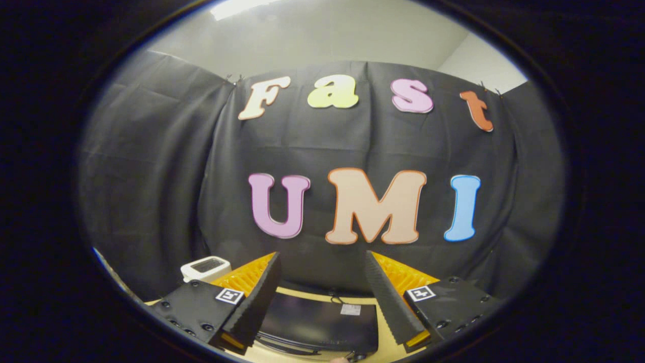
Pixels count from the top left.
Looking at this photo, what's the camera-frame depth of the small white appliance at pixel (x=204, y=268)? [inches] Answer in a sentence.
Relative to the camera, the small white appliance at pixel (x=204, y=268) sits at a depth of 16 inches.
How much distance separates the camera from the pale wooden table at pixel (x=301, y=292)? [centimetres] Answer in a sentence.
Along the camera's viewing axis, the pale wooden table at pixel (x=301, y=292) is 53 centimetres out.
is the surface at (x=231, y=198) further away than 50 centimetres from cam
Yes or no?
Yes.
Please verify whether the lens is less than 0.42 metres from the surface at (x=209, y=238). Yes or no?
No.
